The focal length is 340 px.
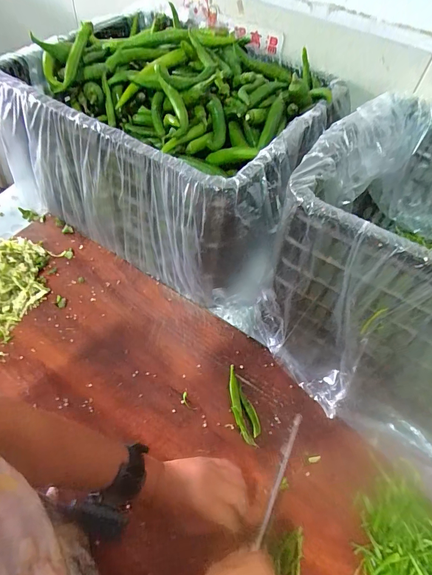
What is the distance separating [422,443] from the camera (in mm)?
472

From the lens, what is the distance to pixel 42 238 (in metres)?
0.66

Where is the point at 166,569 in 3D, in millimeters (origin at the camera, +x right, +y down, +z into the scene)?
(-59, 336, 382)

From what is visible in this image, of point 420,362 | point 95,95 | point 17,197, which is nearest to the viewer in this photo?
point 420,362

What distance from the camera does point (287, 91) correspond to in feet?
1.79

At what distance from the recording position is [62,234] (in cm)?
67.3

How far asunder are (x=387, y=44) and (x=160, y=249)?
0.46 m

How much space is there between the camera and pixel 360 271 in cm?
39.4

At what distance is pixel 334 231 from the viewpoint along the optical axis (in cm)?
38.7

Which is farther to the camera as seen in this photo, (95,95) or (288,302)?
(95,95)

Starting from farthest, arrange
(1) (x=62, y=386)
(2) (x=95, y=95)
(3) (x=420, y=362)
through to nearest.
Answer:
(2) (x=95, y=95) → (1) (x=62, y=386) → (3) (x=420, y=362)

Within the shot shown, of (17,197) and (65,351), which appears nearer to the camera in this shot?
(65,351)

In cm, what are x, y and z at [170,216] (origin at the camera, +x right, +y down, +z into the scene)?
(-6.5, -9.9, 49.6)

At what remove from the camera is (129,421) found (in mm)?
484

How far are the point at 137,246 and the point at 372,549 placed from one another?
0.57m

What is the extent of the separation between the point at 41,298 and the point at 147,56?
1.397 feet

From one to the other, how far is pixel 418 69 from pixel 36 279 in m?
0.69

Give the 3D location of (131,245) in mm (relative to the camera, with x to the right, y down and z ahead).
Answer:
(-157, -75, 641)

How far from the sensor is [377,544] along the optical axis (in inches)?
16.25

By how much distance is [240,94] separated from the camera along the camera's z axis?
0.53m

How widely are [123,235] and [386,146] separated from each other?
44.0 centimetres

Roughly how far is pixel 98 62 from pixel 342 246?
48.2 cm
